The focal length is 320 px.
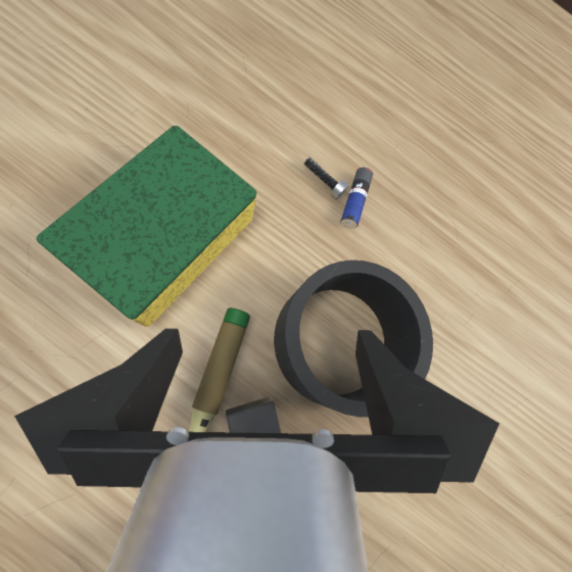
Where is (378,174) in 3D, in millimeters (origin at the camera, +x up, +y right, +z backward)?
(97, 80, -280)

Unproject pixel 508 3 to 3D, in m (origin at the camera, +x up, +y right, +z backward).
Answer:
(0.323, 0.254, -0.369)

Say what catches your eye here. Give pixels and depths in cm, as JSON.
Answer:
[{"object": "marker", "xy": [219, 369], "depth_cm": 20.2}, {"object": "battery", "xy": [356, 197], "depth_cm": 25.3}, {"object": "bolt", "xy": [327, 179], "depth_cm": 25.7}, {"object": "sponge", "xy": [152, 225], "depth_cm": 19.2}, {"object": "cube", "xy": [253, 418], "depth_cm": 18.7}]

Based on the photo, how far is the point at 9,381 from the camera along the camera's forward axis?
0.195m

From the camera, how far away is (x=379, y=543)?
0.209 meters

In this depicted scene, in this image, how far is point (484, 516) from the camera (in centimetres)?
22.5

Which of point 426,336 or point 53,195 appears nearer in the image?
point 426,336

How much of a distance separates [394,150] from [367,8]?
165 millimetres

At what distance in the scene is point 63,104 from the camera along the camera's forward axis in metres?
0.244

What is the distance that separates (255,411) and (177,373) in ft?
0.201

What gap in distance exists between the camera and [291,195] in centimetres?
26.0

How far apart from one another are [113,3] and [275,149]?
0.616 ft

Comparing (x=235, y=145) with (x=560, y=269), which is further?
(x=560, y=269)

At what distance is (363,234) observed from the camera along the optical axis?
26.2 cm

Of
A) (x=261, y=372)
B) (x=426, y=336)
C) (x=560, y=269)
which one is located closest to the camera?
(x=426, y=336)

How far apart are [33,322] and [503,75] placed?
18.82 inches

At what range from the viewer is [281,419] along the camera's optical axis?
0.712ft

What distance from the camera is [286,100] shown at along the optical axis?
0.281 meters
